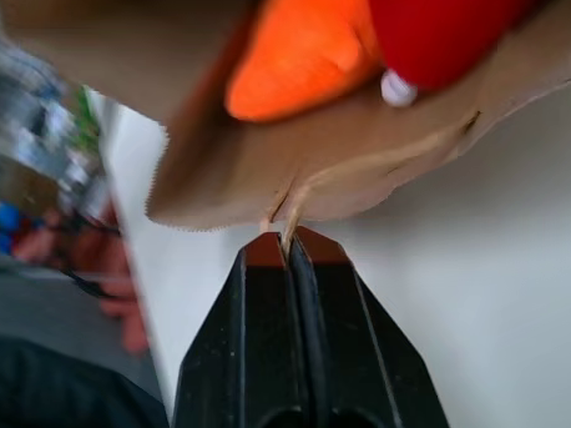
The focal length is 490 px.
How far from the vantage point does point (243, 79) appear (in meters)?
0.166

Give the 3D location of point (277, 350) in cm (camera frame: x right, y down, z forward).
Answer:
(-0.1, 1.7, 6.3)

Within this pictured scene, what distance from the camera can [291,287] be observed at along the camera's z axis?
0.072 metres

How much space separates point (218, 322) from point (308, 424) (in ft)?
0.058

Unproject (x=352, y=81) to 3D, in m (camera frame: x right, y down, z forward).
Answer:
(0.022, -0.043, 0.161)

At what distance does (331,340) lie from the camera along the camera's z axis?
0.210ft

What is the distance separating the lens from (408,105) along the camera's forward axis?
165 millimetres

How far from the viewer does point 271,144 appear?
177 mm

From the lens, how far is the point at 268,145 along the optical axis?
0.177 meters

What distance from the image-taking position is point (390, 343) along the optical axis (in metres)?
0.066

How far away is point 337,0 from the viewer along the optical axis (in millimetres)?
156

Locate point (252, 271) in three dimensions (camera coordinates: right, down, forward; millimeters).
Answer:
(-5, 9, 75)

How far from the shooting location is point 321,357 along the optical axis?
6.3cm
